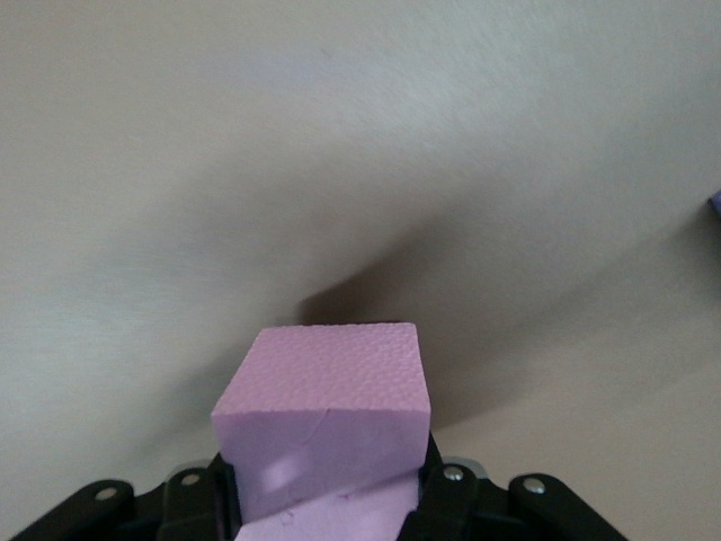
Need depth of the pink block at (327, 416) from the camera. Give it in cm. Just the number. 11.9
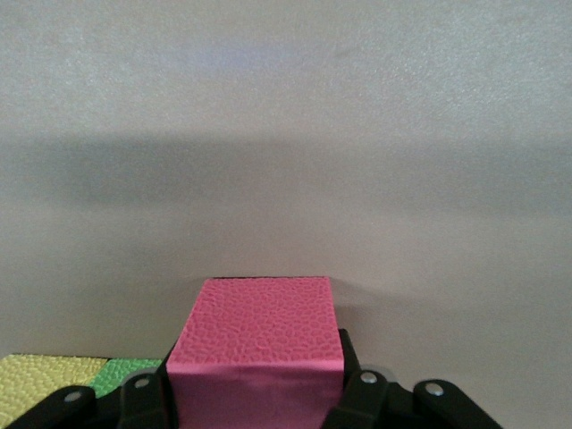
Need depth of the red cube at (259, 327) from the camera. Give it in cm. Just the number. 13.2
